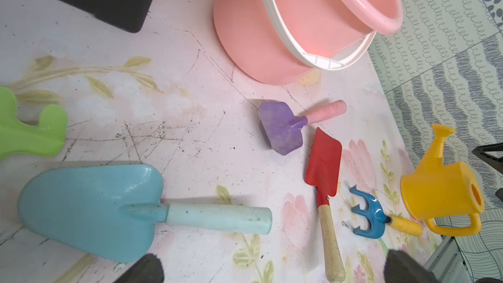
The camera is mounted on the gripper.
required lateral move for the light-blue trowel at pixel (93,207) = left
forward distance from the jaw tips along the approach axis to the light-blue trowel at pixel (93,207) (cm) = 7.6
